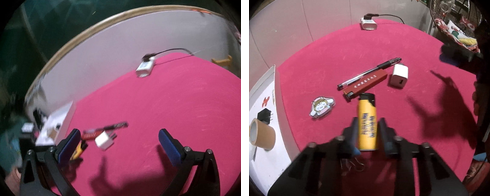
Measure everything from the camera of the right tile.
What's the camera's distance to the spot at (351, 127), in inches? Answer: 3.7 in
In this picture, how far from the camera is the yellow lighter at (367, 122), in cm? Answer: 11.2 cm
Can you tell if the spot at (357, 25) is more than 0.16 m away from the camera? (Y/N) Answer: Y
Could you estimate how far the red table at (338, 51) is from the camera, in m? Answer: 0.210 m
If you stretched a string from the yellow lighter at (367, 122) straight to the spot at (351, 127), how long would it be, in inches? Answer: 1.0 in
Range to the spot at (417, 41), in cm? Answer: 26.2 cm
